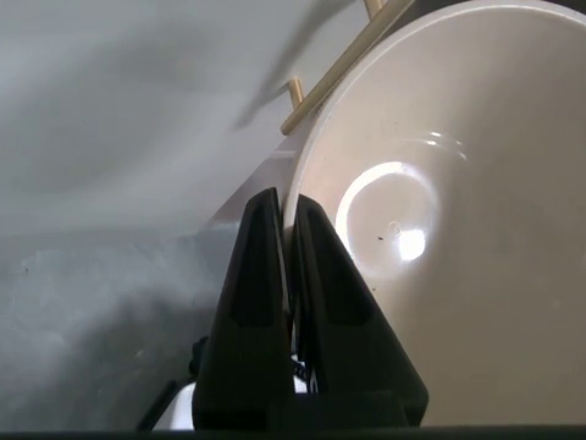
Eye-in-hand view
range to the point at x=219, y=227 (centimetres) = 89.8
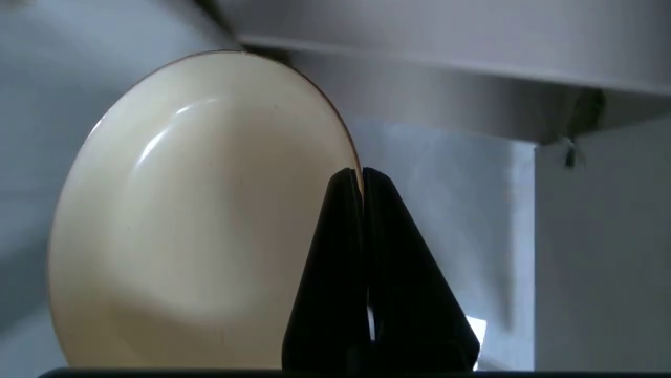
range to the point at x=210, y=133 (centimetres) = 19.7
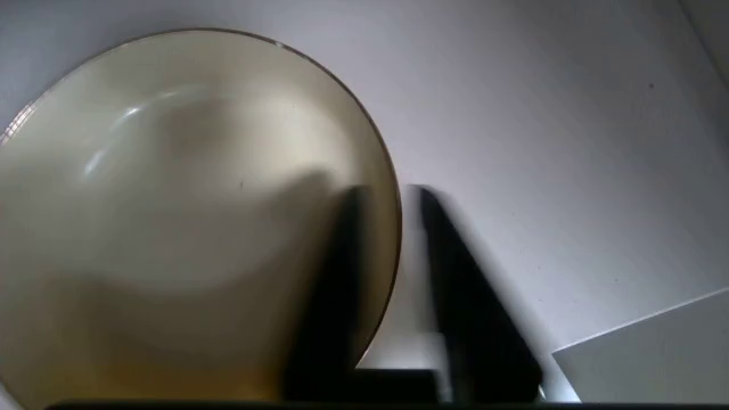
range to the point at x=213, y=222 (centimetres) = 16.3
